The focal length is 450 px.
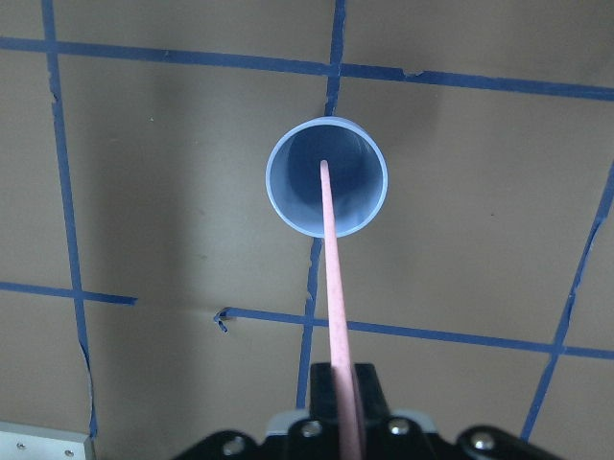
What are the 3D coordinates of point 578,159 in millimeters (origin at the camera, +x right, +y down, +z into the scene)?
(226, -59, 372)

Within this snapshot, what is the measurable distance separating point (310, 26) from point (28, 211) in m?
0.32

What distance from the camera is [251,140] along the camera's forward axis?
0.39 metres

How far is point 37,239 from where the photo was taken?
17.41 inches

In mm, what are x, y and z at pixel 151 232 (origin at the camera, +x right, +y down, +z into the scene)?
(-152, 2, 429)

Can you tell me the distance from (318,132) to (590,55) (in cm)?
21.9

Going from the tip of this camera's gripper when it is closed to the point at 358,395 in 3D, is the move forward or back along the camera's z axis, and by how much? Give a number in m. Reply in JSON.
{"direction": "back", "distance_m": 0.021}

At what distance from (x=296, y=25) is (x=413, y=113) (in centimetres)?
11.8

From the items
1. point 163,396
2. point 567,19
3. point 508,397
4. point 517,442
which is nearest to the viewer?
point 517,442

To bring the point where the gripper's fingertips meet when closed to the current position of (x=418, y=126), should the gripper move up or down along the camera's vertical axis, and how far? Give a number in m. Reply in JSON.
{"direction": "up", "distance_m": 0.145}

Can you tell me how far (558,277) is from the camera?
41.0 centimetres

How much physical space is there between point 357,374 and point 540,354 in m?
0.37

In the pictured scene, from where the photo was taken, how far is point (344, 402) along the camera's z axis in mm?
137

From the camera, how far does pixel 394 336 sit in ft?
1.47

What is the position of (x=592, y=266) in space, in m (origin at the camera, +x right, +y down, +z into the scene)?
(0.258, 0.034, 0.404)

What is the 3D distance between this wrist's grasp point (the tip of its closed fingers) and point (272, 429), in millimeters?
48

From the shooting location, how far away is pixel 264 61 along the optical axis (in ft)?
1.20

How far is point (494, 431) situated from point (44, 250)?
460 millimetres

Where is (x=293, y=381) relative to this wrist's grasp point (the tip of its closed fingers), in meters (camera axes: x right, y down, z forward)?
(-0.029, 0.105, 0.317)

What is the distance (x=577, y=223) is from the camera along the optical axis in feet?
1.28

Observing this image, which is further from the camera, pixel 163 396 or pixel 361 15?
pixel 163 396

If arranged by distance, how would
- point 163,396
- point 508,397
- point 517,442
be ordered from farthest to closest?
point 163,396
point 508,397
point 517,442

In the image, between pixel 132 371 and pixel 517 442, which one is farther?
pixel 132 371

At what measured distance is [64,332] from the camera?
0.48 m

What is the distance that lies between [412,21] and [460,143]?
105mm

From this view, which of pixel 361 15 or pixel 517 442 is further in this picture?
pixel 361 15

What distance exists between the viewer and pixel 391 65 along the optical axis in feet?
1.18
